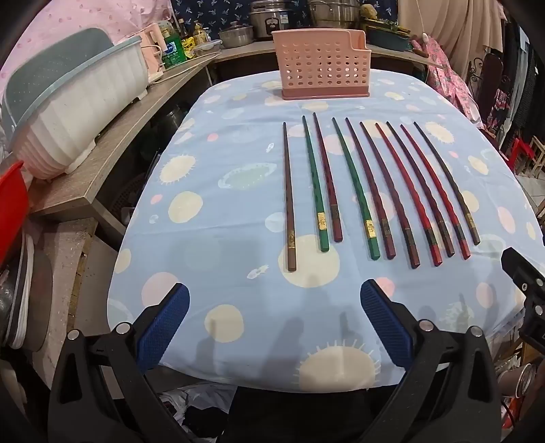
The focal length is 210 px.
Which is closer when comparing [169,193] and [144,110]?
[169,193]

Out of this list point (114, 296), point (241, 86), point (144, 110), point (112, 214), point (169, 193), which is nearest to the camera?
point (114, 296)

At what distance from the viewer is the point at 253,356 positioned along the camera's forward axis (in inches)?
5.57

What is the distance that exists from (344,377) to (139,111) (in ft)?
1.799

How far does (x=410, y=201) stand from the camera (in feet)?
0.649

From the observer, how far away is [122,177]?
0.614m

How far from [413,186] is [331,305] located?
167 millimetres

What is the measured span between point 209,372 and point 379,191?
0.249m

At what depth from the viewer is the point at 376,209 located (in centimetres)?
19.9

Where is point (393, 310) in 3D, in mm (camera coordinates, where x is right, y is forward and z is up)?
(55, 77, -40)

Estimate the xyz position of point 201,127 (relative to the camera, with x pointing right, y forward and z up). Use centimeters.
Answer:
(-13.5, 35.2, 17.6)

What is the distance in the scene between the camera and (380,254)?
17.3 cm

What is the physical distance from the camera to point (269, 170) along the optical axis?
0.834 ft

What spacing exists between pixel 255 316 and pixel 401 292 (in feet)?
0.416

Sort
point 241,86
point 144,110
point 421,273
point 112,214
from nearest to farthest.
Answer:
1. point 421,273
2. point 144,110
3. point 241,86
4. point 112,214

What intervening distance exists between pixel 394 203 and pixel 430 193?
0.185 feet

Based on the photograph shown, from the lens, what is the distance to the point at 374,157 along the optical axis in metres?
0.243

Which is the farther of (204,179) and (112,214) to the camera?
(112,214)

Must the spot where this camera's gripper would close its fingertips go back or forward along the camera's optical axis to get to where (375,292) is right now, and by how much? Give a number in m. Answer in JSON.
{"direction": "back", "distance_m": 0.036}

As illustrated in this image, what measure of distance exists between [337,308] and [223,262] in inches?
4.39

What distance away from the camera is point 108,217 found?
0.296 m

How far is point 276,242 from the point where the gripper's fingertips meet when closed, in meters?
0.070

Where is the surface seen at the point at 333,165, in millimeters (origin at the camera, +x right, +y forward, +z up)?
(75, 244, 68)

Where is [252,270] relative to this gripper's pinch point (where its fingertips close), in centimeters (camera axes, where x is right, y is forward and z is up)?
(-1.8, 5.5, -1.0)

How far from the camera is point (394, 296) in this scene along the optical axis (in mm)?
149

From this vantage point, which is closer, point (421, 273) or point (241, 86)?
point (421, 273)

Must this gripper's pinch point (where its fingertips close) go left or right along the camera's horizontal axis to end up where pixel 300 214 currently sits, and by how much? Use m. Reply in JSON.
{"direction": "right", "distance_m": 0.028}
